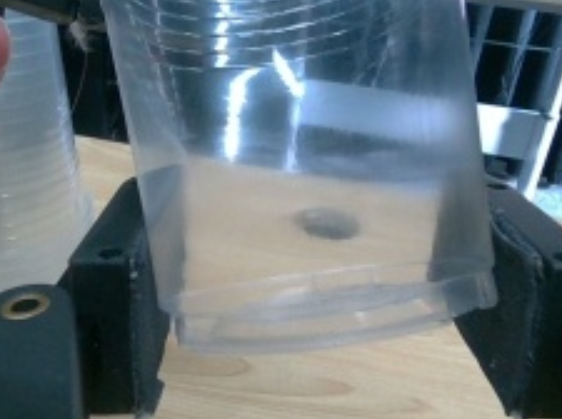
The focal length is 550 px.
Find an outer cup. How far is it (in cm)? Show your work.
Location: (288, 28)
Edge pixels: (130, 126), (473, 87)
Apparent size = √((473 − 130)² + (126 − 87)²) = 345 px
Real size ≈ 5.4 cm
Depth = focal length × real size / apparent size = 550 × 5.4 / 345 = 8.6 cm
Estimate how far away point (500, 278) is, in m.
0.09
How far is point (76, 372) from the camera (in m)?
0.06
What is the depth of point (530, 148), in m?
1.59
